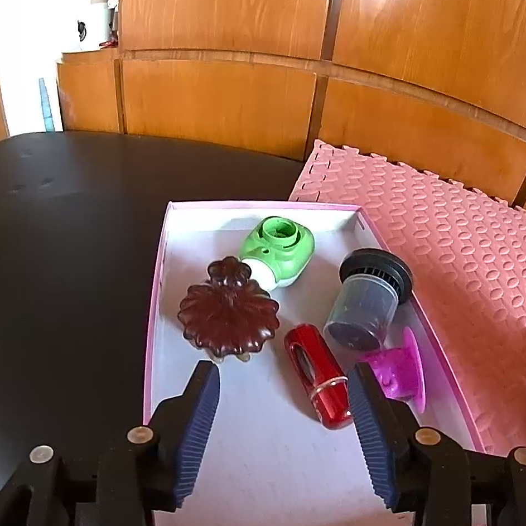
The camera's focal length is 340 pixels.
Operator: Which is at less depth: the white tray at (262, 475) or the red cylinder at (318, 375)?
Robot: The white tray.
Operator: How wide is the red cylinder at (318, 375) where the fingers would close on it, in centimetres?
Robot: 2.5 cm.
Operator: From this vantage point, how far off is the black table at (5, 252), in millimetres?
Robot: 320 mm.
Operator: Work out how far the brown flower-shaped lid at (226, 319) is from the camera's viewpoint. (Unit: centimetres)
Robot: 20.7 cm.
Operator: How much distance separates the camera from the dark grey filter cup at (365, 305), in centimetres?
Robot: 21.9 cm.
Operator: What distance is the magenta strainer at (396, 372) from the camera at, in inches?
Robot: 7.6 in.
